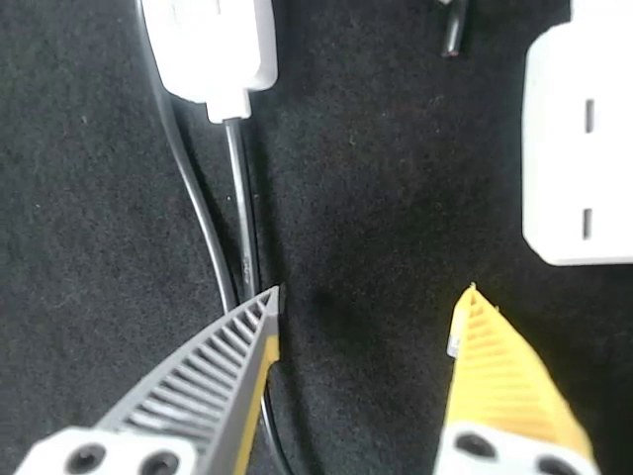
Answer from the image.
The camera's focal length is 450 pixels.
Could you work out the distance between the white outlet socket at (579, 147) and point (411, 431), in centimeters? 8.5 centimeters
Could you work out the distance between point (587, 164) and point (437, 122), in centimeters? 3.6 centimeters
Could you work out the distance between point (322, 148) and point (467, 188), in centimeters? 4.0 centimeters
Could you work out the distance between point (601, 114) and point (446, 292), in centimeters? 5.4 centimeters
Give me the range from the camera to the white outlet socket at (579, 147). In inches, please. 3.7 inches
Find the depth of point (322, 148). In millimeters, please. 123 millimeters
